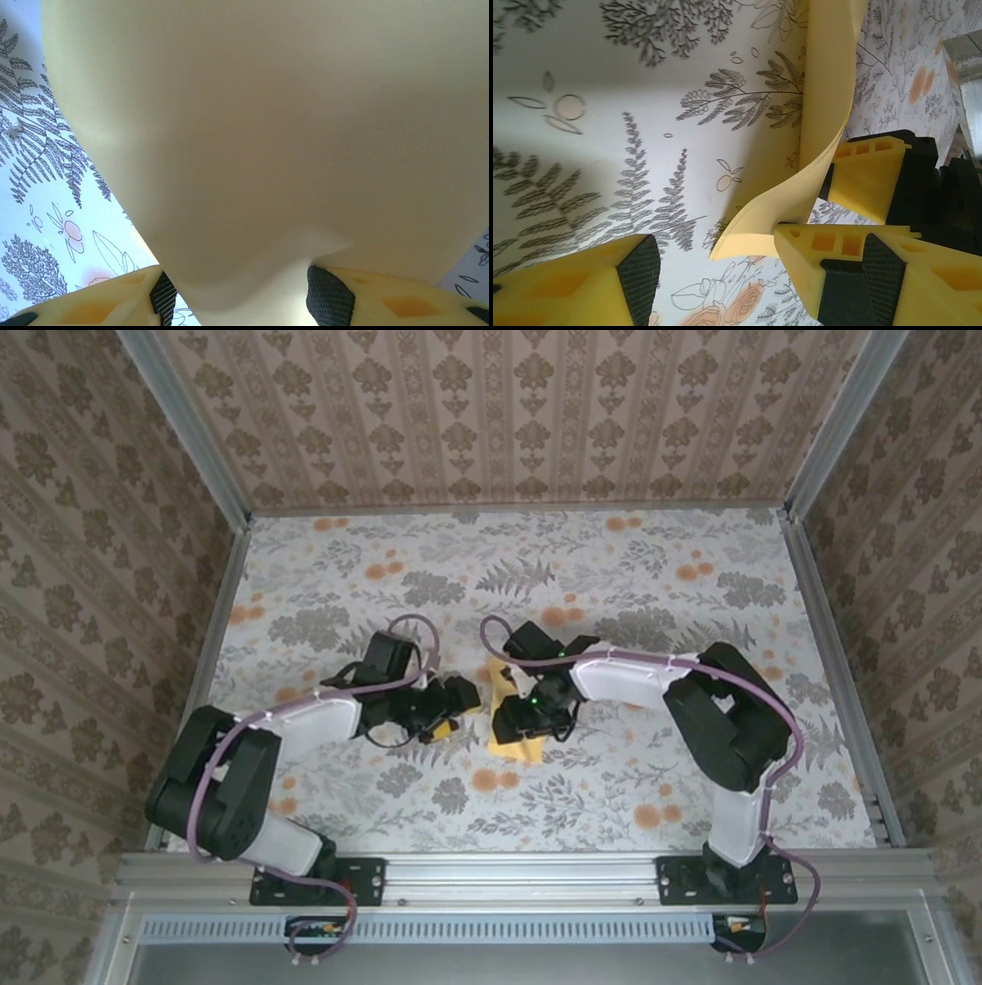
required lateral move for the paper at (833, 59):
right
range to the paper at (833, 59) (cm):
13.9
